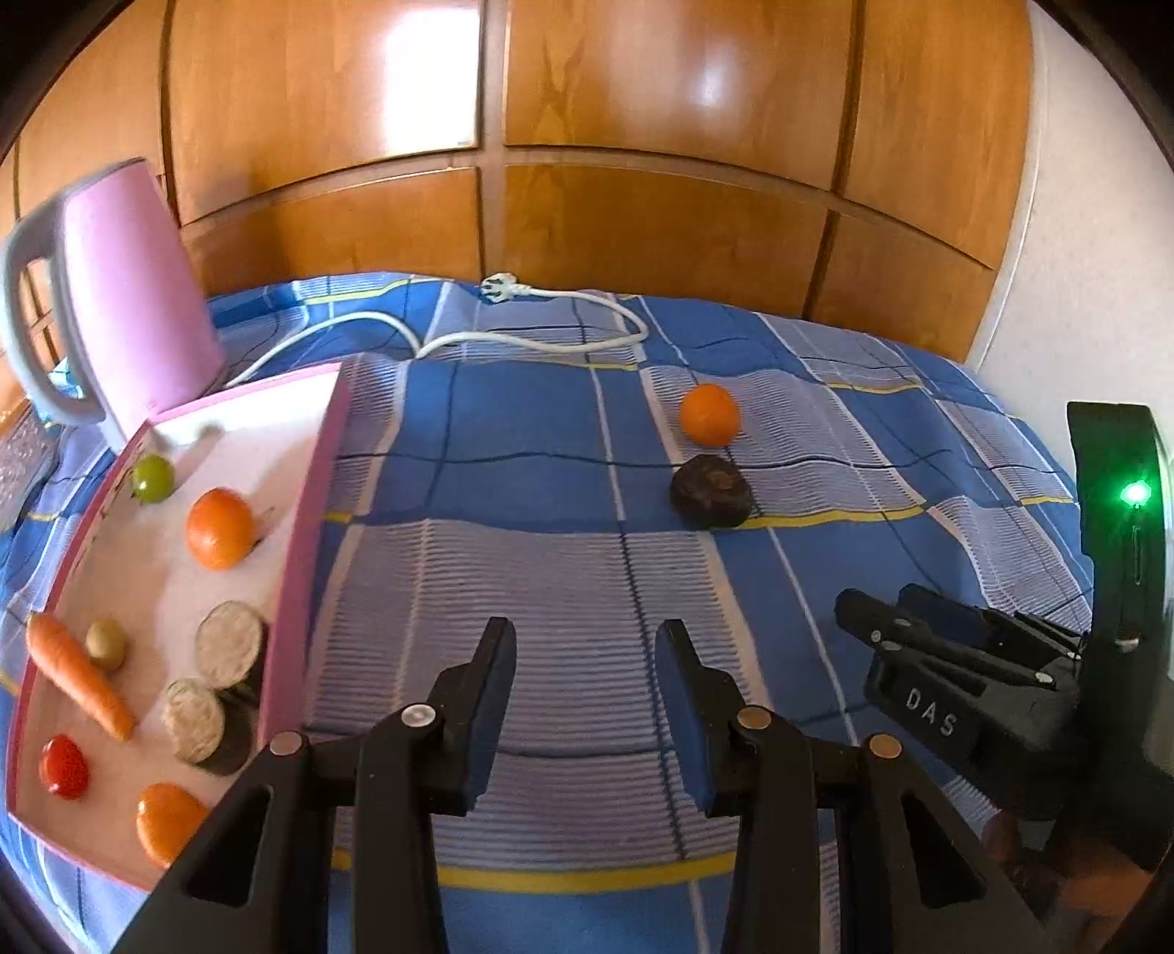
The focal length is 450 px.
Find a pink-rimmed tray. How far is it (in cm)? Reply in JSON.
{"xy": [308, 514], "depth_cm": 17.2}
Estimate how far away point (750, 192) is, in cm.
36.2
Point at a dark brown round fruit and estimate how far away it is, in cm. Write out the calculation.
Position in the image: (710, 492)
Endpoints: (689, 460), (730, 528)
Size in pixels = sqrt((730 - 689)^2 + (528 - 460)^2) = 79 px
Real size: about 3.9 cm
Distance from the camera = focal length * real size / size in pixels = 450 * 3.9 / 79 = 22.2 cm
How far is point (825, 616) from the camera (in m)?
0.180
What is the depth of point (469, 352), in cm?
29.8
